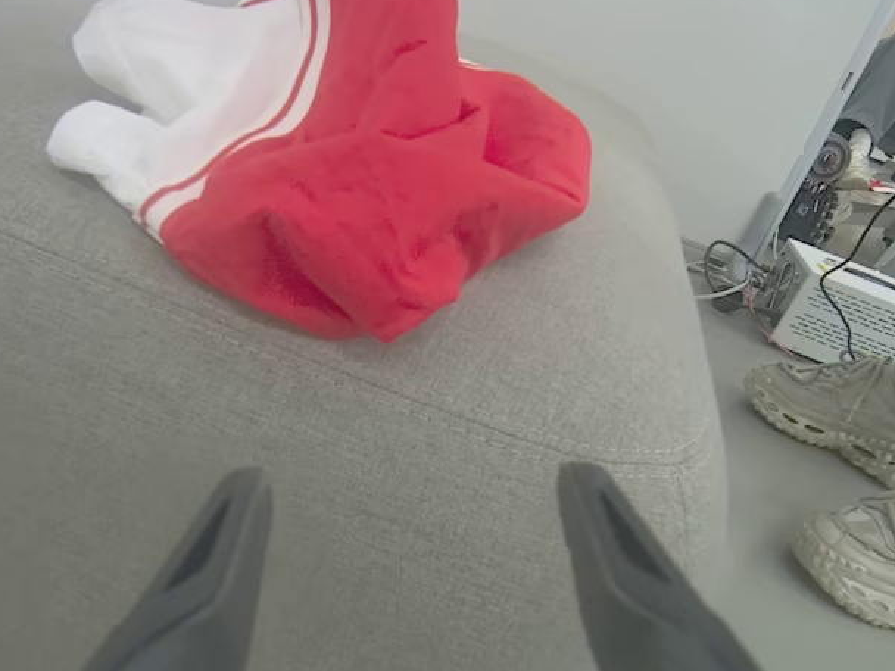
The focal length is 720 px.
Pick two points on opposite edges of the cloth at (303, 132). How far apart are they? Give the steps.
Actual size ≈ 13.6 cm
Endpoints: (153, 236), (455, 29)
Apparent size = √((455 − 153)² + (236 − 29)²) = 366 px
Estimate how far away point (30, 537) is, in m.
0.269
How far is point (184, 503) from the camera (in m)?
0.251
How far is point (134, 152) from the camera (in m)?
0.265
